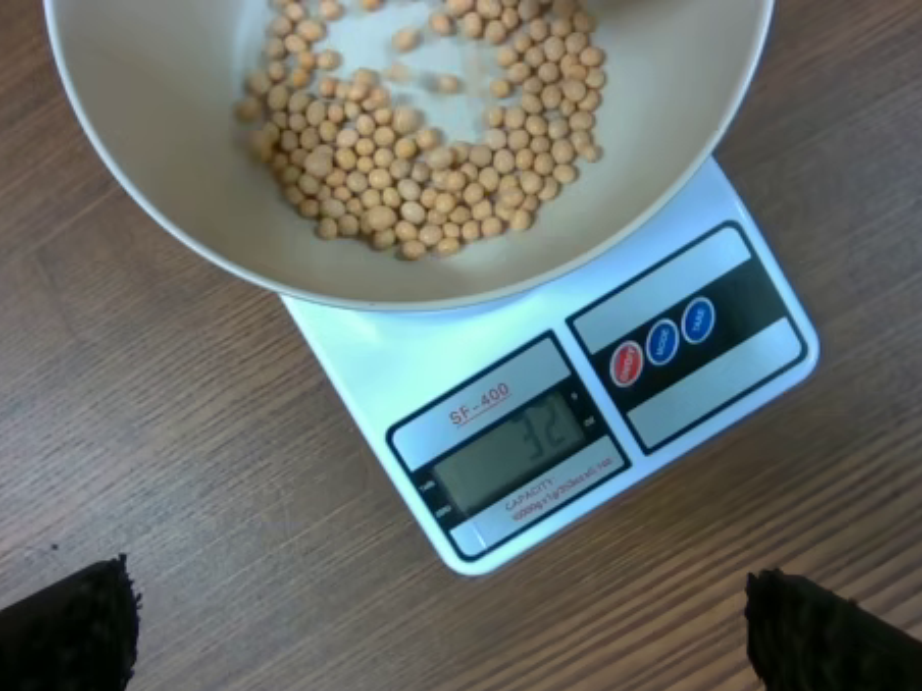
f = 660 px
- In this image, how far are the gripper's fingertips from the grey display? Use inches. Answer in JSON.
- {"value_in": 5.4}
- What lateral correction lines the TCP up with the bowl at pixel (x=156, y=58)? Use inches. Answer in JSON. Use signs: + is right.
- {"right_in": -3.2}
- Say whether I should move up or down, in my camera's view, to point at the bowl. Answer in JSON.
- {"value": "up"}
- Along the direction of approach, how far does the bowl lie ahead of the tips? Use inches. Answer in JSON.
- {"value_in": 5.0}
